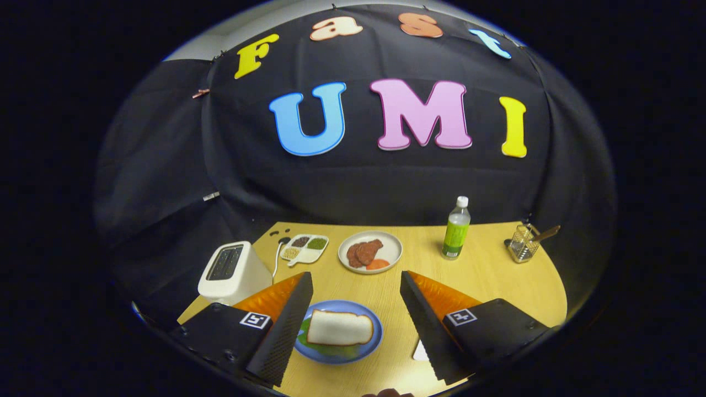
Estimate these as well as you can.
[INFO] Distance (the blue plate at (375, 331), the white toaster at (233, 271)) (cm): 32.4
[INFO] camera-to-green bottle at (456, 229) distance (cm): 42.3
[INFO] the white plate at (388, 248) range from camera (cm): 56.3
